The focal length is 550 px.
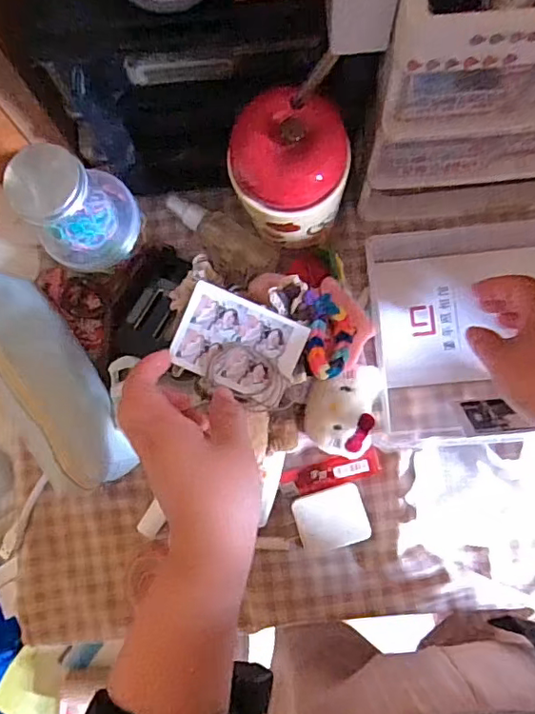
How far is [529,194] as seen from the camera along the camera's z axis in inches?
18.97

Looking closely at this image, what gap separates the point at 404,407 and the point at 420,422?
0.063 feet

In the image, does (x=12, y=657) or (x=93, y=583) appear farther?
(x=12, y=657)

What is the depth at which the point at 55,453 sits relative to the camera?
0.430 meters

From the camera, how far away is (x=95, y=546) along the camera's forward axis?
0.481m

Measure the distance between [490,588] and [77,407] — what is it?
0.362 m

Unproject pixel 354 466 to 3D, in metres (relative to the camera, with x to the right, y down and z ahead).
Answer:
(0.072, 0.091, 0.454)

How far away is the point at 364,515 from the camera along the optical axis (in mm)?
444

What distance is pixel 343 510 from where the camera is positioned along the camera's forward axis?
44.5 cm

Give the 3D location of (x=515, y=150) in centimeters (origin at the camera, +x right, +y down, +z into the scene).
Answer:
(17.4, -14.5, 38.3)

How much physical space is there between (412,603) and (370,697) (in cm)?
10.5

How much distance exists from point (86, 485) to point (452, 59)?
38.2 cm

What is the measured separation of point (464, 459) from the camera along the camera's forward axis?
446 millimetres

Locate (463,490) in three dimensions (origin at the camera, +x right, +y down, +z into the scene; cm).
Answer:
(15.9, 10.8, 44.2)

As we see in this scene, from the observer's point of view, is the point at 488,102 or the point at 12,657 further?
the point at 12,657

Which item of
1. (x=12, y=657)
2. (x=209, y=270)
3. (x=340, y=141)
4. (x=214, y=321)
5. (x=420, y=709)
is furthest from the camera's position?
(x=12, y=657)

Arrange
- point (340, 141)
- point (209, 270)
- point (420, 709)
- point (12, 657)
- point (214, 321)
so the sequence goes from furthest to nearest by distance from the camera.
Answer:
point (12, 657)
point (209, 270)
point (214, 321)
point (340, 141)
point (420, 709)

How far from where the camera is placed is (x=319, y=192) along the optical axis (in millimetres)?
361

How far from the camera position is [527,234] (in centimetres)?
47.1

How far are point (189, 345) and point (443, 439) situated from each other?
0.734 feet

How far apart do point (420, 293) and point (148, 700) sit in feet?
1.164

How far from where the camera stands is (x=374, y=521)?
1.497 ft

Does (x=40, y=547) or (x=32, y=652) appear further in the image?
(x=32, y=652)
